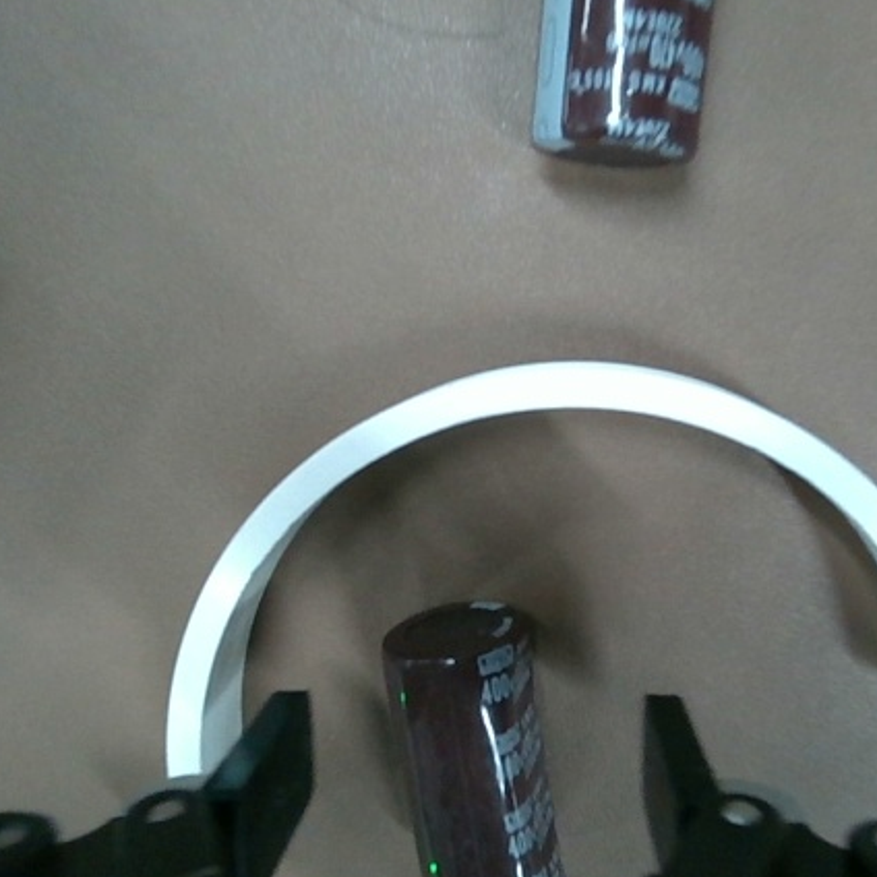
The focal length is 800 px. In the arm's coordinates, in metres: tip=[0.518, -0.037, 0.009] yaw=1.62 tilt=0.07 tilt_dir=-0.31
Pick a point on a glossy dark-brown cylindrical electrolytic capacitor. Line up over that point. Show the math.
Glossy dark-brown cylindrical electrolytic capacitor: at (458, 660)
Spot straight below the gripper: (475, 756)
Gap right in the image ~ -0.002 m
Gap up in the image ~ 0.025 m
Image right, in the arm's axes = (cos(yaw), sin(yaw)) = (cos(1.62), sin(1.62)) = (-0.049, 0.999)
Image up, in the arm's axes = (-sin(yaw), cos(yaw)) = (-0.999, -0.049)
Move = gap right * image right + gap up * image up = -0.002 * (-0.049, 0.999) + 0.025 * (-0.999, -0.049) = (-0.025, -0.003) m
Target = tip + move = (0.518, -0.037) + (-0.025, -0.003) = (0.493, -0.040) m
Distance to move = sqrt((-0.025)**2 + (-0.003)**2) = 0.025 m
Lined up before the move (within 0.02 m)? 0.025 >= 0.02, so no
